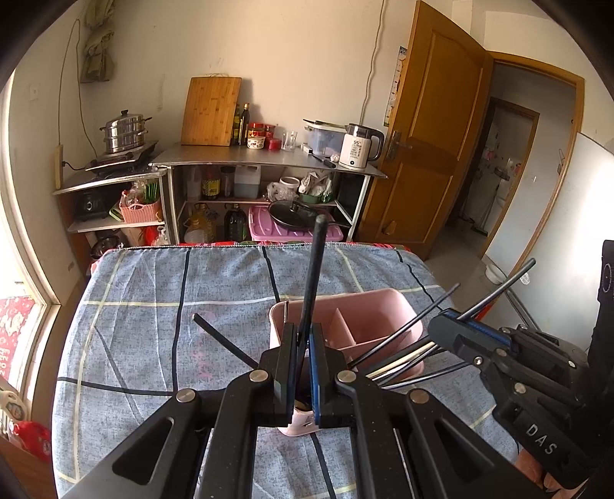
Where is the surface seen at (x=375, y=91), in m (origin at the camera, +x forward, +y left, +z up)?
(1.225, -0.490, 1.212)

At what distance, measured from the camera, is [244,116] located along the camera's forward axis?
1141mm

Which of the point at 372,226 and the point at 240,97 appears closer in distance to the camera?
the point at 240,97

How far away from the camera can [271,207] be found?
1309 millimetres

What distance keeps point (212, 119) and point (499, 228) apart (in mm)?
2986

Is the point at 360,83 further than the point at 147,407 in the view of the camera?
Yes

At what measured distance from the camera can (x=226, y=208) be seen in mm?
1475

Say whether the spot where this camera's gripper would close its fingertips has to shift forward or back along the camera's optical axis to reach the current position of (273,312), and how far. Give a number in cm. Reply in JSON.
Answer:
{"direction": "forward", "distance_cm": 7.5}

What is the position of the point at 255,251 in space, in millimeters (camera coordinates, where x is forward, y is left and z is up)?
(483, 102, 35)

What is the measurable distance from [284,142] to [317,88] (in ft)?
1.440

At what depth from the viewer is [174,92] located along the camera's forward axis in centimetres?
94.3

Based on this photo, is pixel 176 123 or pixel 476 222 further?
pixel 476 222

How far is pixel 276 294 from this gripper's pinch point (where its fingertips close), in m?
0.279

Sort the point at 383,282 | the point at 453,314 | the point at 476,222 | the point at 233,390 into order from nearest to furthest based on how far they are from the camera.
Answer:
the point at 233,390
the point at 453,314
the point at 383,282
the point at 476,222

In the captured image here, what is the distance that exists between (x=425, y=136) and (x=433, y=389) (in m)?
1.429

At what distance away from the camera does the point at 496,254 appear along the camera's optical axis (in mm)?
2107

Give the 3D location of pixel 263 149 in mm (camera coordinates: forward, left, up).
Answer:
(1229, 234, 693)

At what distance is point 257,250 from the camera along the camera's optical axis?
48.9cm

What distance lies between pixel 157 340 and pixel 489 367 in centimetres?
37.3

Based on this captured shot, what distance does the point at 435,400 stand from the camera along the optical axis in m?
0.061

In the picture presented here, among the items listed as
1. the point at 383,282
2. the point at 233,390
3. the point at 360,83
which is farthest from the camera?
the point at 360,83

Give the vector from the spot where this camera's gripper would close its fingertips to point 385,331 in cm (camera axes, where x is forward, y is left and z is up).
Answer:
(13.4, -9.7, -3.9)

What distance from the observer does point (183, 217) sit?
1.243 m

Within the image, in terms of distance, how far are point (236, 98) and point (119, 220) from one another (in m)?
0.931

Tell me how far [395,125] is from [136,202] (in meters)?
1.436

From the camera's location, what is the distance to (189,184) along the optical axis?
122.2 cm

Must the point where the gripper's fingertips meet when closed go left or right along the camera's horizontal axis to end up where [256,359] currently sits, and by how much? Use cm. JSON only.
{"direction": "left", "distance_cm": 6.4}
